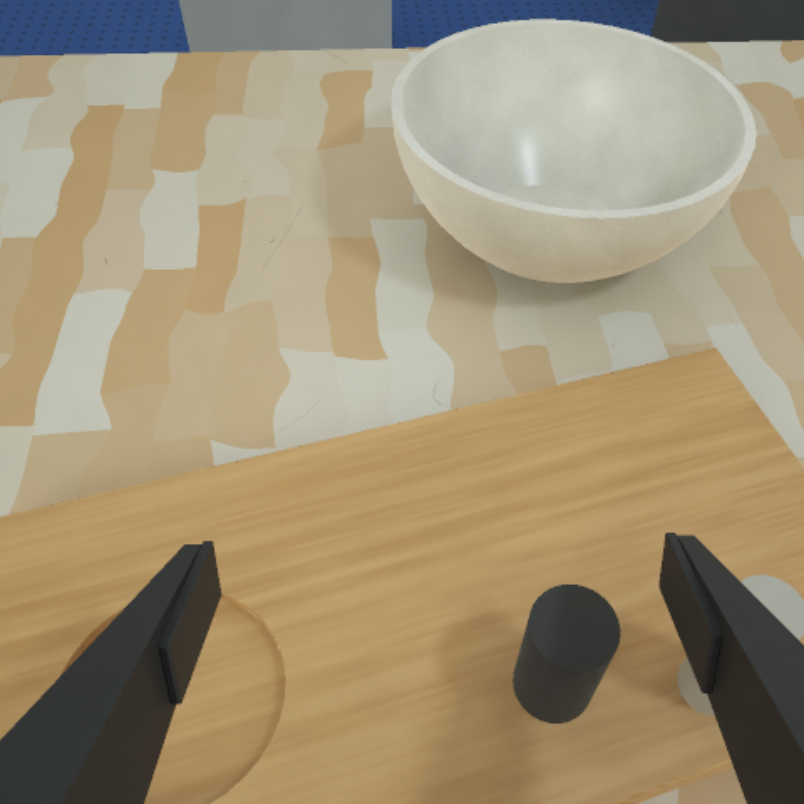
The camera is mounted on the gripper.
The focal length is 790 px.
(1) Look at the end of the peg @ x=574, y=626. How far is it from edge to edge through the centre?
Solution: 1.9cm
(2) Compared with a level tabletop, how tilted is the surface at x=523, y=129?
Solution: 51 degrees
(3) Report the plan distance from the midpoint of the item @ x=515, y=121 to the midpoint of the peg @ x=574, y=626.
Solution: 17.8cm
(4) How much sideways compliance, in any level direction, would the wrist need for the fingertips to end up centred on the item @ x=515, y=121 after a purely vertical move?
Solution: 17.9cm
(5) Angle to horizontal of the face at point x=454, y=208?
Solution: 78 degrees
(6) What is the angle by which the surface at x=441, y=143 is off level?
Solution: 57 degrees
